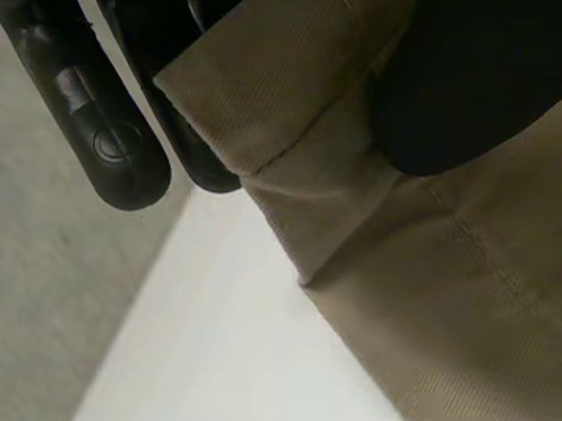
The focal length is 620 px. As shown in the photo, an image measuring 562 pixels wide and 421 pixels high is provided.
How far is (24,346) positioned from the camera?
2.220 feet

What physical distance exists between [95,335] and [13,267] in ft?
0.389

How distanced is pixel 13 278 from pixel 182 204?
0.198 metres

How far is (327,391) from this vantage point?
34.8cm

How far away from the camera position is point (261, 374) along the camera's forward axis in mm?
411

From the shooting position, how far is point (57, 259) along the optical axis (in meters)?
0.682

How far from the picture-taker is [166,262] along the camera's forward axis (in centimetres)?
68.9

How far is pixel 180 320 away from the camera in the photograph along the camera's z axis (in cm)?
57.0

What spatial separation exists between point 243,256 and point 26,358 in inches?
12.43

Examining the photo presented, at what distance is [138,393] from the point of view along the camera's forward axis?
22.68 inches

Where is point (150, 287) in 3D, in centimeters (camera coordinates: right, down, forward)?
(-14.4, 8.6, 69.5)

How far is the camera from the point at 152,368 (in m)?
0.575

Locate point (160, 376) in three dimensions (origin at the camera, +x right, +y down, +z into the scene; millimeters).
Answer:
(-106, 146, 551)

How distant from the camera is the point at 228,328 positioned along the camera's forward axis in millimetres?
482

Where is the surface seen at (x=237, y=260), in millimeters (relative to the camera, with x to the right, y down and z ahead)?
(-36, 42, 527)
